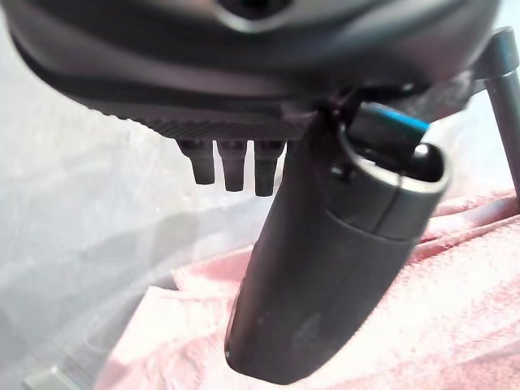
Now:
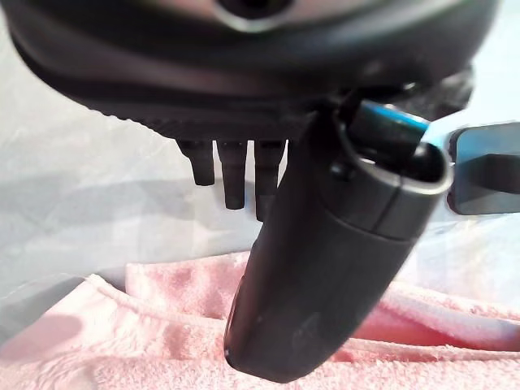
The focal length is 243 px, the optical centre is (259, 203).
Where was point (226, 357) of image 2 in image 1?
on the gripper
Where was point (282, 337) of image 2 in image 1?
on the gripper
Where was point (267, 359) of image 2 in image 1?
on the gripper
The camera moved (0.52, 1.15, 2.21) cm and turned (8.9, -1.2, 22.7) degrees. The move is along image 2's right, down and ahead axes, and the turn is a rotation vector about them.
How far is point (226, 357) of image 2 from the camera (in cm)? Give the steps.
Match in image 1: it moves with the camera, so can't triangulate
Estimated depth: about 6.8 cm
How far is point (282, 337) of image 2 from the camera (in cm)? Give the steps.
Match in image 1: it moves with the camera, so can't triangulate
Estimated depth: about 7.9 cm
